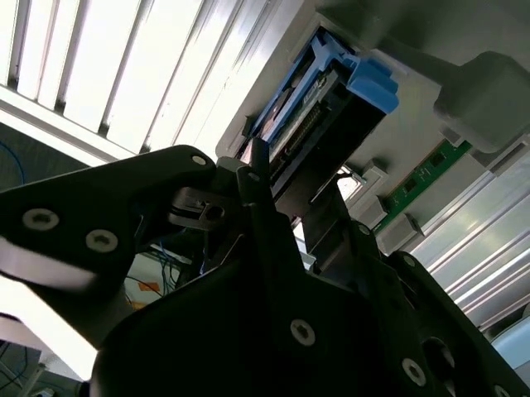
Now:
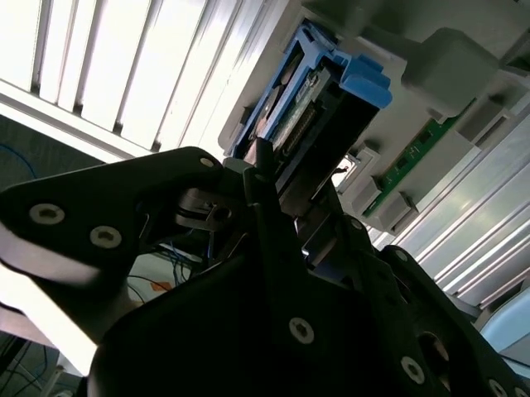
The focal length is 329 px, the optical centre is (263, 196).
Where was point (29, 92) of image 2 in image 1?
[6, 86]
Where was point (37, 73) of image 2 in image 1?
[16, 65]
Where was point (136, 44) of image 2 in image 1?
[126, 39]
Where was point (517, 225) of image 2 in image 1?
[525, 247]
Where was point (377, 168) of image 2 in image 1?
[383, 188]
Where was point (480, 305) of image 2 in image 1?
[480, 327]
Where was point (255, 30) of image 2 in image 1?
[257, 30]
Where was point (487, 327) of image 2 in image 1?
hidden
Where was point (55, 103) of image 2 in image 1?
[35, 100]
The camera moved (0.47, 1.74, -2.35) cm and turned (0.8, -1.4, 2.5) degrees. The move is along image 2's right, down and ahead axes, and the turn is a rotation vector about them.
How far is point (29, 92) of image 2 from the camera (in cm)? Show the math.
Same point in image 1: (6, 86)
Lens distortion: small
Without the rotation = (6, 86) rotated by (-0.8, 1.4, -2.5) degrees = (15, 104)
Disparity in x = 15 − 29 = -14 px
Pixels from centre = 15 − 263 = -248 px
Depth = (focal length × move right − pixels from centre × move ahead) / disparity = (329 × 0.47 − (-248) × (-2.35)) / (-14) = (154.63 − 582.8) / (-14) = -428.17 / (-14) = 30.6 cm
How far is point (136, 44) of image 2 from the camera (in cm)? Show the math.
Same point in image 1: (126, 39)
Lens distortion: small
Without the rotation = (126, 39) rotated by (-0.8, 1.4, -2.5) degrees = (130, 52)
Disparity in y = 52 − 44 = 8 px, too small to triangulate
Depth ≈ 27.5 cm
